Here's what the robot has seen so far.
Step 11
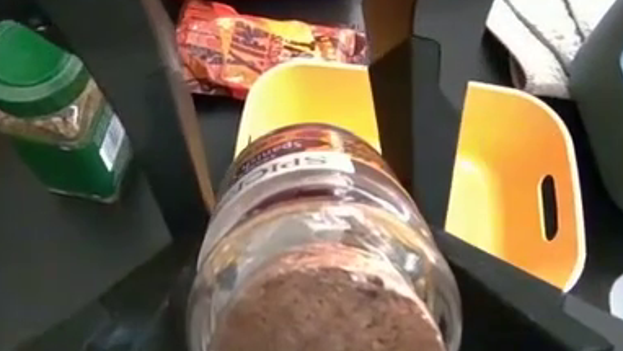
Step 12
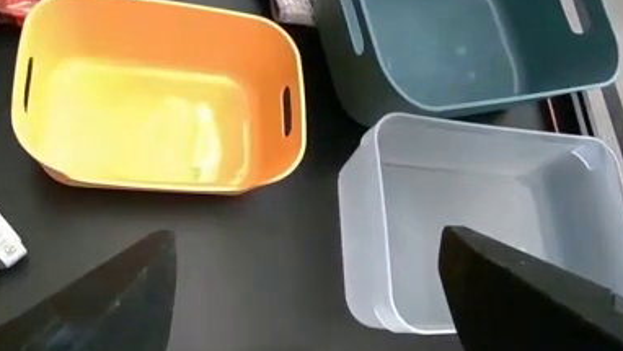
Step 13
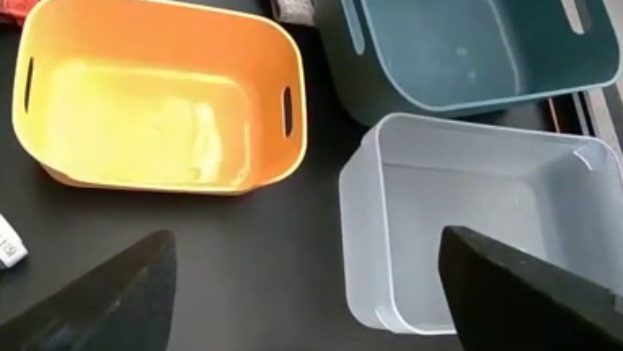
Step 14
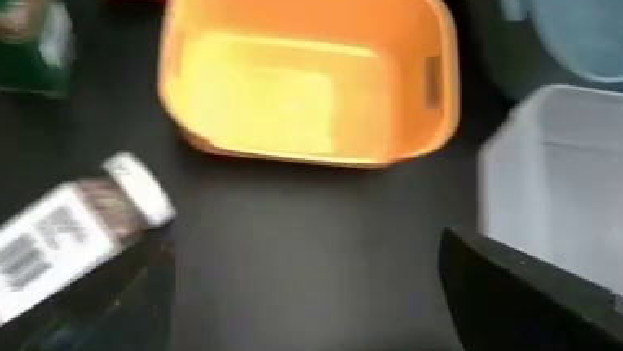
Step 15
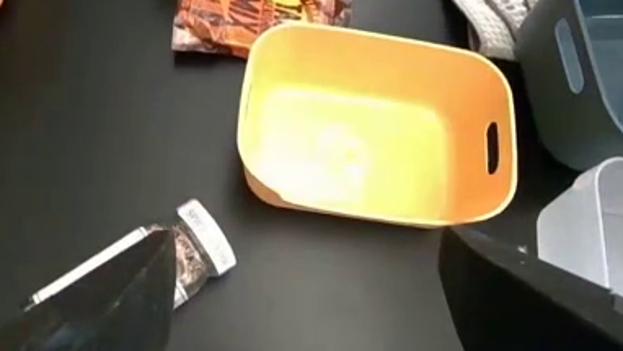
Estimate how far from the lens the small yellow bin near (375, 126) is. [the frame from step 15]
approx. 36 centimetres
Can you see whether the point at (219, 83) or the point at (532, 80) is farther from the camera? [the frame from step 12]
the point at (532, 80)
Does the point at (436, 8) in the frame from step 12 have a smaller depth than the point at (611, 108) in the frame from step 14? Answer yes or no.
no
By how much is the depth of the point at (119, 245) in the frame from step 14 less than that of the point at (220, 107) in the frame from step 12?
9 centimetres
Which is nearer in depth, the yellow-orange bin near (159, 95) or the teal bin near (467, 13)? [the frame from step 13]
the yellow-orange bin
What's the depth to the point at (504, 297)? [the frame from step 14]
approx. 9 centimetres
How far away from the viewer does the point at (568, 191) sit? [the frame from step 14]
approx. 36 centimetres
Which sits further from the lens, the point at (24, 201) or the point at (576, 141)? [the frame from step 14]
the point at (576, 141)
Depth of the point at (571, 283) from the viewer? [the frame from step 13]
approx. 8 centimetres
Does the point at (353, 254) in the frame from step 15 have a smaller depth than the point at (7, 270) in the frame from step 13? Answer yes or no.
no
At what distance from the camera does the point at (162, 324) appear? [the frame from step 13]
approx. 9 centimetres
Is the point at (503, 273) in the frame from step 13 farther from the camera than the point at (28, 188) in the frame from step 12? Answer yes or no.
no
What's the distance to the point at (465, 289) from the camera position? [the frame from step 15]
approx. 10 centimetres
